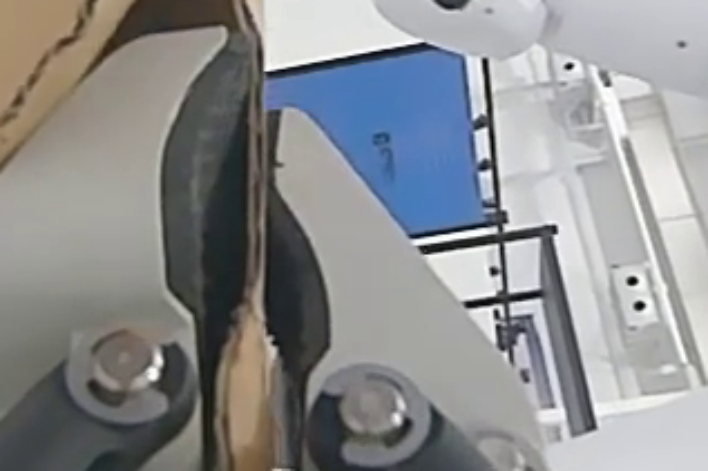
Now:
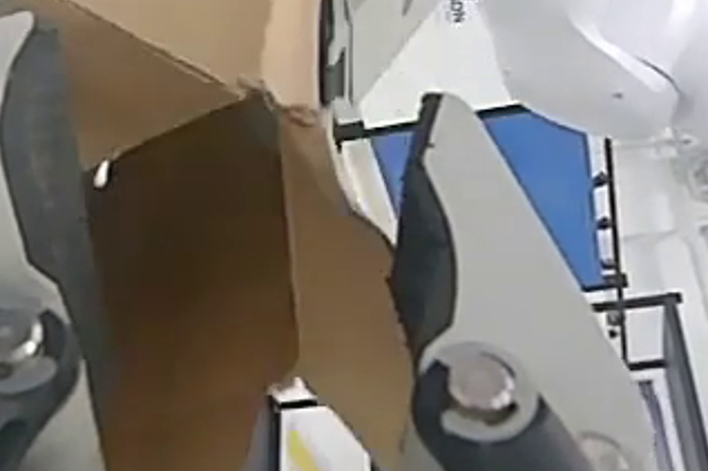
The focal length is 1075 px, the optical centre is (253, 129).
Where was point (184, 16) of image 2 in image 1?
moved
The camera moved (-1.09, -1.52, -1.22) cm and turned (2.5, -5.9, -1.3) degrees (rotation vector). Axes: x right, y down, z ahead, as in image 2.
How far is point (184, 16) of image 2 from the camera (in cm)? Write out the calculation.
In image 1: it moved, so can't triangulate
Depth ≈ 13.5 cm
